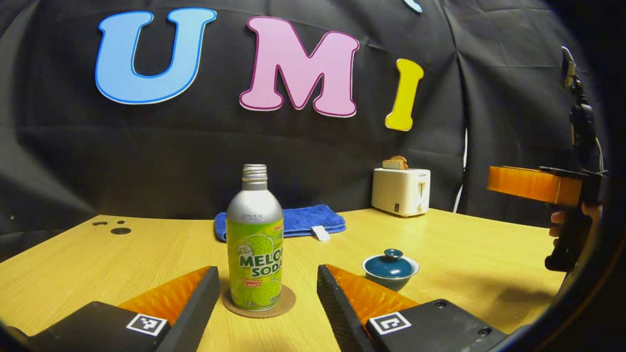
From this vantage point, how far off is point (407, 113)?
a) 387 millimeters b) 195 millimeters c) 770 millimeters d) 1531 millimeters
c

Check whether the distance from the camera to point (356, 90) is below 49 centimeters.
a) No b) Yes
a

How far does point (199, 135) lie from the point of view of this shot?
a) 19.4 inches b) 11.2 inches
a

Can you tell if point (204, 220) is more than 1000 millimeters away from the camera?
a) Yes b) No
b

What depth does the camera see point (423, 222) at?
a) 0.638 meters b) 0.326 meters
a

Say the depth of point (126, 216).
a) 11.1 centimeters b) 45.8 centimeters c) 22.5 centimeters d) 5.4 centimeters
b

